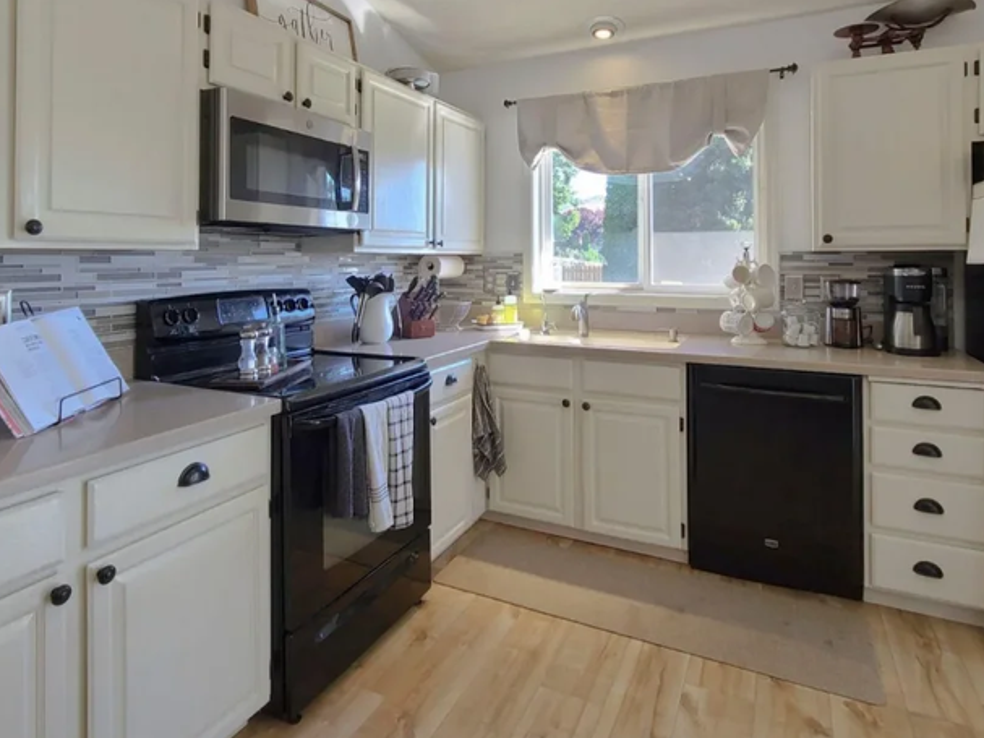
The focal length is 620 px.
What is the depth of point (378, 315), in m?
2.72
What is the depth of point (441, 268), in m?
3.21
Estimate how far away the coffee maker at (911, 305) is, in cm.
242.4
